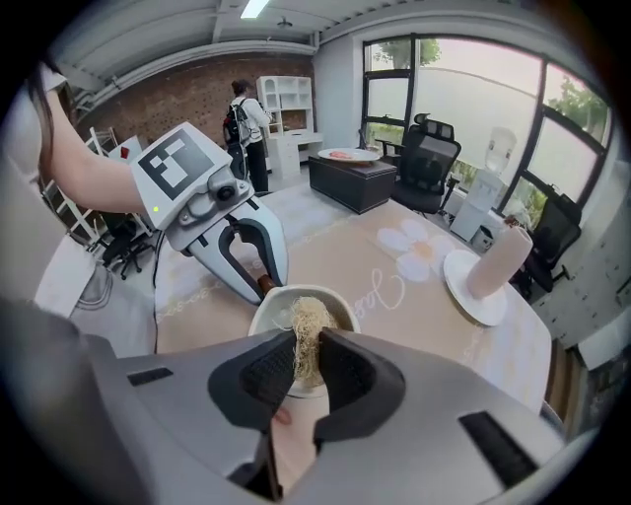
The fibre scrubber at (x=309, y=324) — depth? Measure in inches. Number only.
4.0
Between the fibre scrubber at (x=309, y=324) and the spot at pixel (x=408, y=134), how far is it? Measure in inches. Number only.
81.6
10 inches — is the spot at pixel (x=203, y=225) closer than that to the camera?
yes
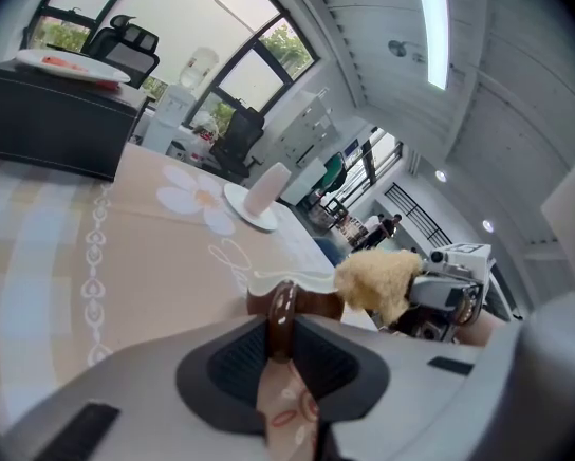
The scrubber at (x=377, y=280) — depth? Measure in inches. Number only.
4.0
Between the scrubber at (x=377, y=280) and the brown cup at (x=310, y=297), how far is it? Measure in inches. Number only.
2.0
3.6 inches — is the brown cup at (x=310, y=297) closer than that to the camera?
no
